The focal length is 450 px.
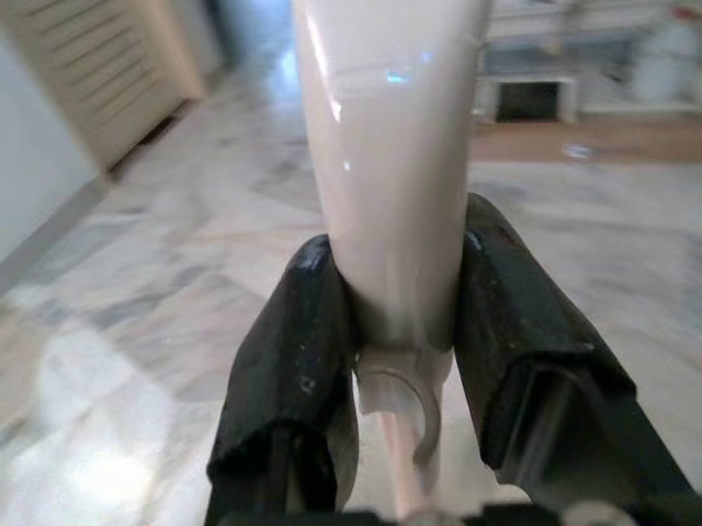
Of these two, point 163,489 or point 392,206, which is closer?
point 392,206

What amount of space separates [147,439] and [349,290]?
98.7 cm

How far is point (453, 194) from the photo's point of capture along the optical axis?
0.208 feet

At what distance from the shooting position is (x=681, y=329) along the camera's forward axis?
84.2 cm

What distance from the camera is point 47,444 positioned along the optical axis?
929 millimetres

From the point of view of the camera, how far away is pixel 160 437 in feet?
2.932

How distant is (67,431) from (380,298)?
3.677 ft

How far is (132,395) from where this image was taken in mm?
970

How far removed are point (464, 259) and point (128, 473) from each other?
39.20 inches

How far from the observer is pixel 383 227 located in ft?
0.211

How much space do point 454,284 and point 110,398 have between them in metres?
1.101

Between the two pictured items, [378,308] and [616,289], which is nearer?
[378,308]

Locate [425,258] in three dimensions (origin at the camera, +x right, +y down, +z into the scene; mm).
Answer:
(11, 0, 66)

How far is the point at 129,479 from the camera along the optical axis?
0.852 m

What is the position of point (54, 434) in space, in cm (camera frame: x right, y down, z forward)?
(-62.8, 37.4, 94.2)

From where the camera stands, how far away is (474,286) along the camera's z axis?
0.068 m

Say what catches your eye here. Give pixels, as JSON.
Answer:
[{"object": "pale dustpan handle", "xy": [389, 166]}]
